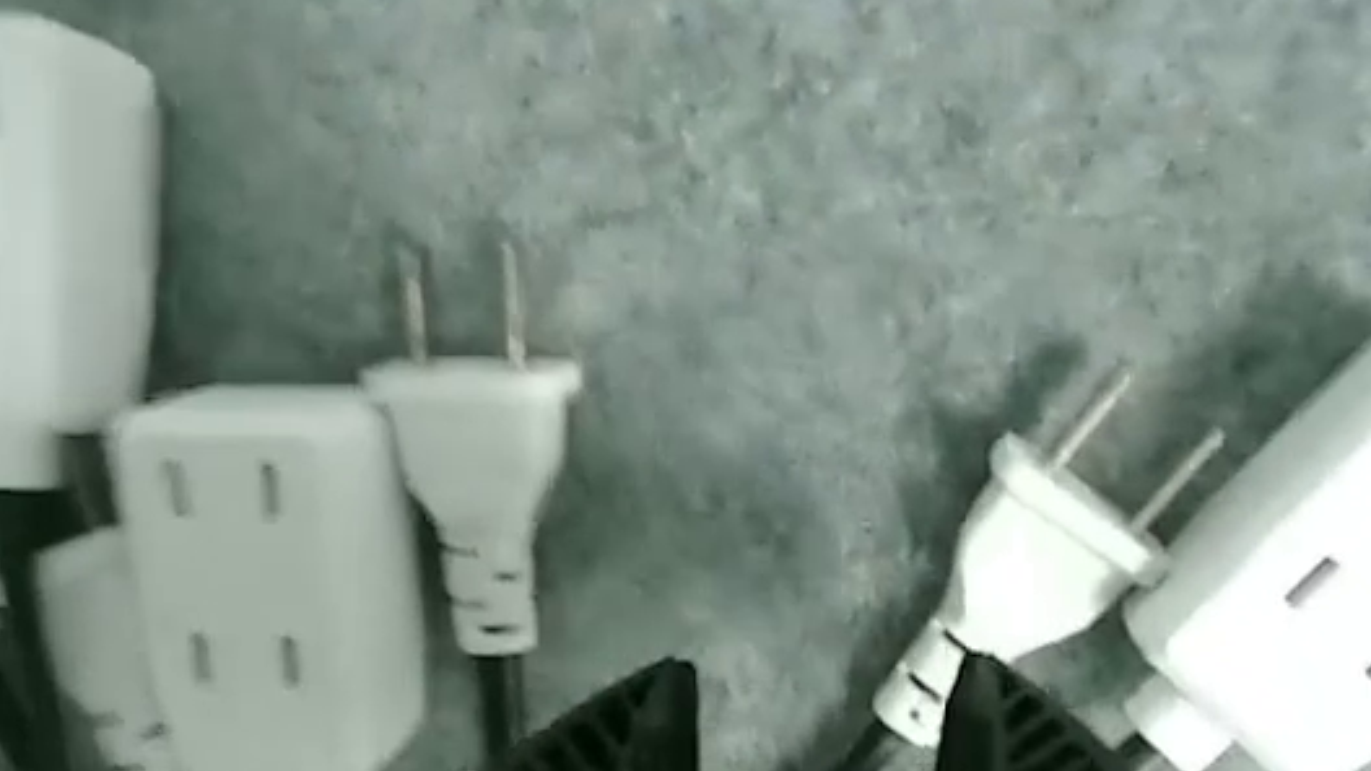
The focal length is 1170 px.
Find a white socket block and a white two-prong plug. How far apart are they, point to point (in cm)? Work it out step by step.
White socket block: at (266, 504), depth ≈ 13.7 cm
White two-prong plug: at (479, 421), depth ≈ 14.4 cm
Offset across the image ≈ 2.5 cm
Depth offset = 14.4 − 13.7 = 0.7 cm
Total distance = √(offset across the image² + depth offset²) = √(2.5² + 0.7²) = 2.6 cm
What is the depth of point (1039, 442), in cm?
14.6
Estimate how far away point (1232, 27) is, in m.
0.135
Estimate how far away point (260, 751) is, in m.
0.149
